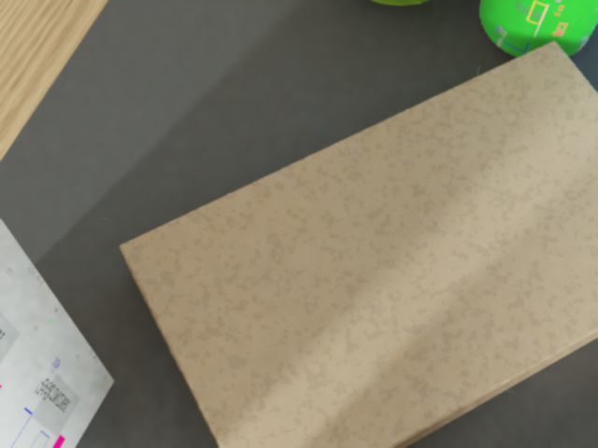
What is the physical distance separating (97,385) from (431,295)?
0.13 metres

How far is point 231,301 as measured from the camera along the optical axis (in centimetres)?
32.2

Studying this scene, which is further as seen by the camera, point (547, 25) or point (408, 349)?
point (547, 25)

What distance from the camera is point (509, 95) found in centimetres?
36.2

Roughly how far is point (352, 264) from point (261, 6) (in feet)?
0.49

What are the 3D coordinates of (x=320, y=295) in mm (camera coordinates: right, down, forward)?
(8, 27, 324)

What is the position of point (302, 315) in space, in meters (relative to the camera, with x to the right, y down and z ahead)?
(0.001, 0.034, 0.320)

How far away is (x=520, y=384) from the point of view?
33.9 centimetres

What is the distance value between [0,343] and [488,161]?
205mm

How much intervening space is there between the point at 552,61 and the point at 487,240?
91 millimetres

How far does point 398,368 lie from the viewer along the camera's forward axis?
1.026 feet

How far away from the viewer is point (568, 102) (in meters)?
0.36

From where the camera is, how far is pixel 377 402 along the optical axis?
0.31 m

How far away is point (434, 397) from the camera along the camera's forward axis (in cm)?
30.9

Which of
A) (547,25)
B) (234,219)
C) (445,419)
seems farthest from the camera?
(547,25)

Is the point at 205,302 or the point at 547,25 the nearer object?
the point at 205,302

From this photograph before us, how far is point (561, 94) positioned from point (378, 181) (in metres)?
0.09

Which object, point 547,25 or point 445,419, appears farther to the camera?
point 547,25

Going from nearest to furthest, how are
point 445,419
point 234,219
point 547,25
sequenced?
point 445,419, point 234,219, point 547,25

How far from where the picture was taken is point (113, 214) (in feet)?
1.20

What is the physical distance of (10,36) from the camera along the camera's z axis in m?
1.23

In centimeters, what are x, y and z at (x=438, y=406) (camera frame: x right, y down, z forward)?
(5.0, 6.5, 30.7)

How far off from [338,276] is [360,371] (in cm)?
3.7
